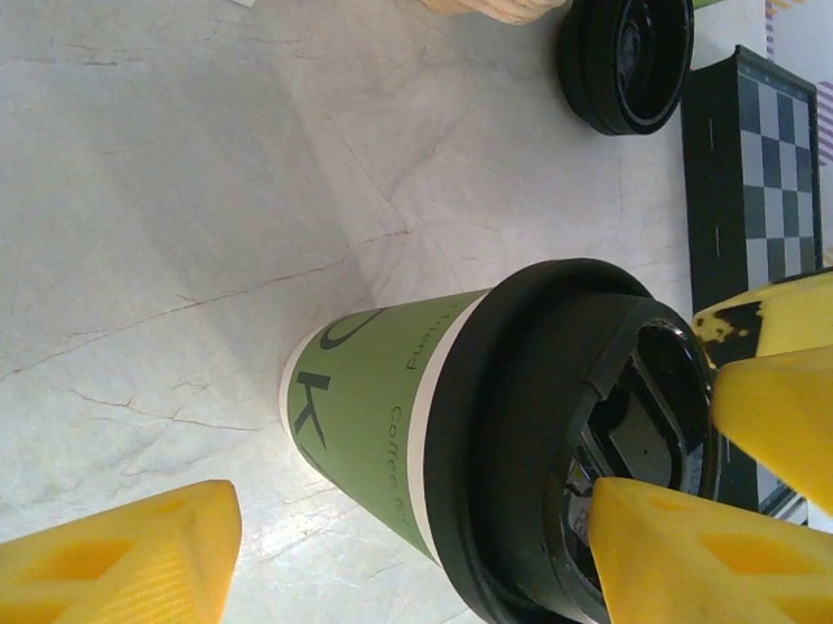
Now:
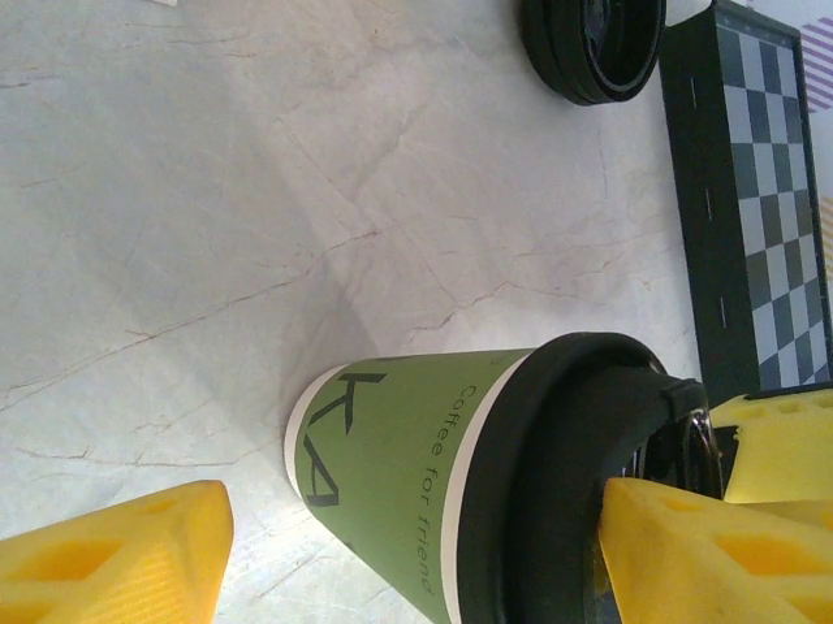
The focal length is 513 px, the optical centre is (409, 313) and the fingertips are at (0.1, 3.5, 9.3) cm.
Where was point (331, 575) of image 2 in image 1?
[335, 548]
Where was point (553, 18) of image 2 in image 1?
[587, 51]
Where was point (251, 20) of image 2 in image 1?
[315, 26]
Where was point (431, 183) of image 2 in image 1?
[460, 192]
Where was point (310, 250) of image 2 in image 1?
[346, 241]
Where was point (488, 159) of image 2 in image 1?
[515, 175]
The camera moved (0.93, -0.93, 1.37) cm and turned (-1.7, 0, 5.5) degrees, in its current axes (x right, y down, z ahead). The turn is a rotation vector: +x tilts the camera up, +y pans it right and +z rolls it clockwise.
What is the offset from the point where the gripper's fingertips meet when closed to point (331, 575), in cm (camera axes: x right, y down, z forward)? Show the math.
In image 1: (335, 548)
Lens distortion: small
With the camera's turn undone = (335, 548) rotated by (1.7, 0, -5.5) degrees = (358, 536)
Shift in y = 536 − 575 = -39 px
Pixels from centre = 536 − 313 = 223 px
Depth = (focal length × move down − pixels from centre × move ahead) ÷ shift = (513 × (-0.93) − 223 × 1.37) ÷ (-39) = (-477.09 − 305.51) ÷ (-39) = -782.6 ÷ (-39) = 20.1 cm
Right of the camera = (x − centre x) × depth ÷ focal length = (331 − 409) × 20.1 ÷ 513 = -3.1 cm
Down from the camera = (y − centre y) × depth ÷ focal length = (575 − 313) × 20.1 ÷ 513 = 10.3 cm
From the fingertips = (right, down, depth) − fingertips = (-3.1, 10.3, 20.1) − (0.1, 3.5, 9.3) = (-3.2, 6.8, 10.8) cm
Between the fingers? no
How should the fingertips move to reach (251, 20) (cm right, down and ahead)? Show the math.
In image 1: (315, 26)
Lens distortion: small
With the camera's turn undone = (315, 26) rotated by (1.7, 0, -5.5) degrees = (285, 16)
Shift in x = 285 − 251 = 34 px
Pixels from centre = 285 − 409 = -124 px
Depth = (focal length × move right − pixels from centre × move ahead) ÷ shift = (513 × 0.93 − (-124) × 1.37) ÷ 34 = (477.09 − (-169.88)) ÷ 34 = 646.97 ÷ 34 = 19.0 cm
Right of the camera ≈ -5.9 cm
Down from the camera ≈ -11.0 cm
From the fingertips = (right, down, depth) − fingertips = (-5.9, -11.0, 19.0) − (0.1, 3.5, 9.3) = (-6.0, -14.5, 9.7) cm
Between the fingers? no
